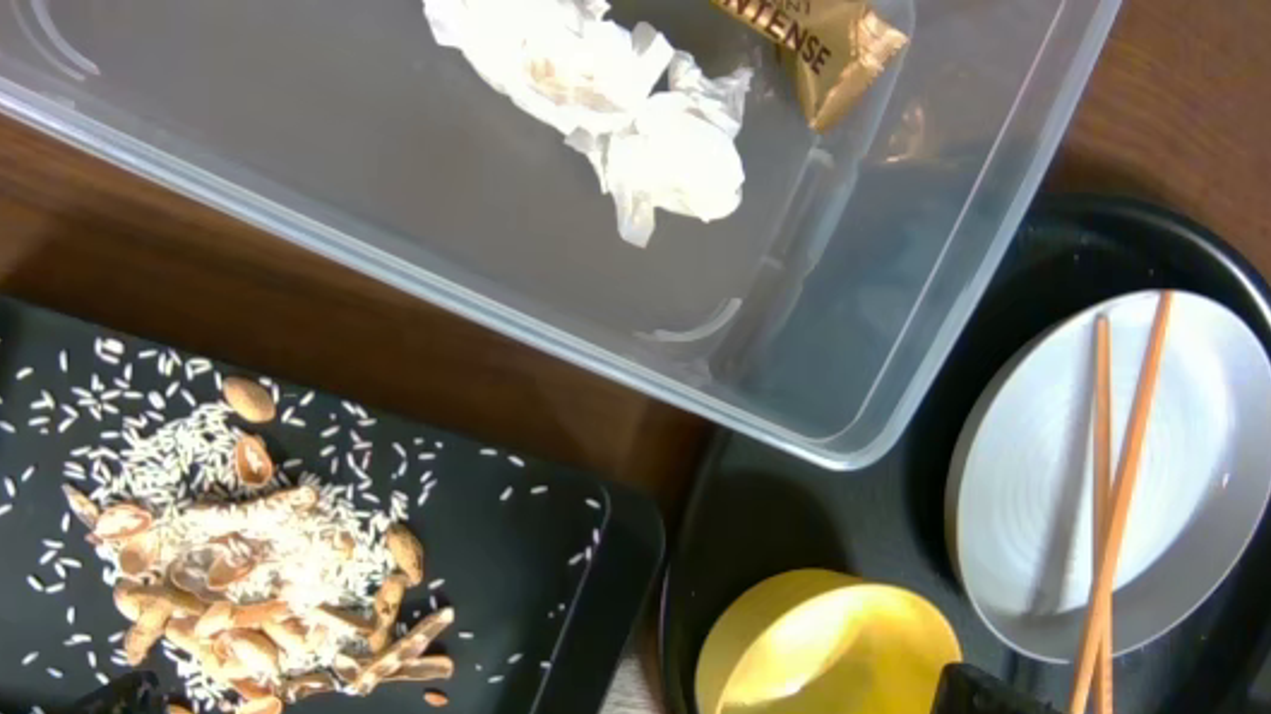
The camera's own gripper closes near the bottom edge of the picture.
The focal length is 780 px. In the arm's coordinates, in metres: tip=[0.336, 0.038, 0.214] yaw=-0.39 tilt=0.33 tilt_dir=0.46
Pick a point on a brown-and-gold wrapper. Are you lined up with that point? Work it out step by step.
Brown-and-gold wrapper: at (839, 44)
Where the gripper would land: (429, 402)
Error right in the image ~ 0.147 m
Error up in the image ~ 0.133 m
Image right, in the arm's axes = (cos(yaw), sin(yaw)) = (cos(-0.39), sin(-0.39)) = (0.925, -0.380)
Image up, in the arm's axes = (-sin(yaw), cos(yaw)) = (0.380, 0.925)
Move = error right * image right + error up * image up = 0.147 * (0.925, -0.380) + 0.133 * (0.380, 0.925) = (0.187, 0.067) m
New position = tip + move = (0.336, 0.038) + (0.187, 0.067) = (0.523, 0.105) m
Length of the move = sqrt(0.187**2 + 0.067**2) = 0.199 m
Lined up (within 0.02 m)? 0.199 >= 0.02, so no
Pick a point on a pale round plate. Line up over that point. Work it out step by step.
Pale round plate: at (1017, 494)
Where the gripper would land: (429, 402)
Error right in the image ~ 0.283 m
Error up in the image ~ -0.054 m
Image right, in the arm's axes = (cos(yaw), sin(yaw)) = (cos(-0.39), sin(-0.39)) = (0.925, -0.380)
Image up, in the arm's axes = (-sin(yaw), cos(yaw)) = (0.380, 0.925)
Move = error right * image right + error up * image up = 0.283 * (0.925, -0.380) + (-0.054) * (0.380, 0.925) = (0.241, -0.157) m
New position = tip + move = (0.336, 0.038) + (0.241, -0.157) = (0.577, -0.119) m
Length of the move = sqrt(0.241**2 + (-0.157)**2) = 0.288 m
Lined up already (within 0.02 m)? 0.288 >= 0.02, so no
